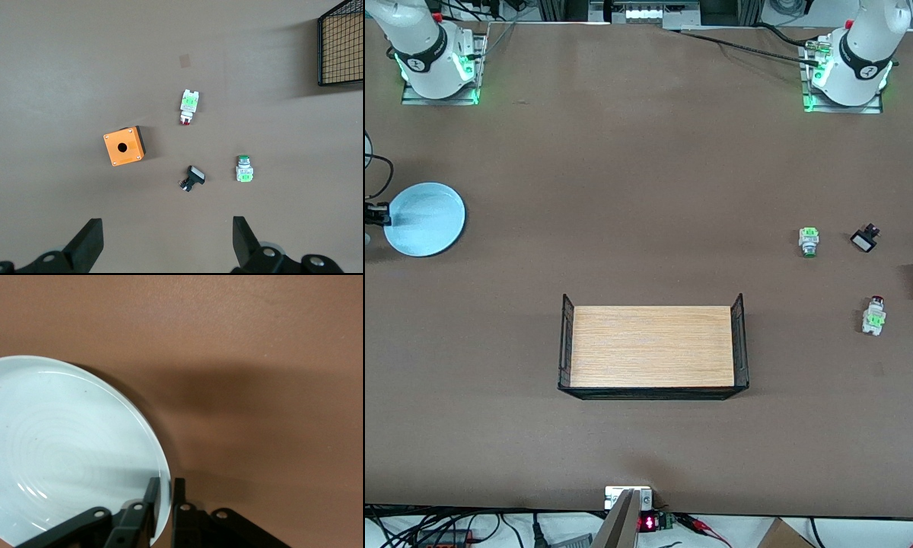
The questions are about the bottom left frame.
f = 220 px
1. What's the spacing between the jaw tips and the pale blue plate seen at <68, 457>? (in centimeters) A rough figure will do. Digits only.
9
